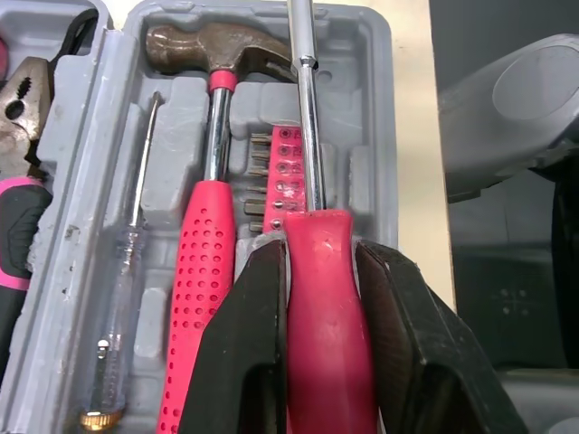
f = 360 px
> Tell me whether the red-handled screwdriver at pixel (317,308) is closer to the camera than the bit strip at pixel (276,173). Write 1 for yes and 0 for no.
1
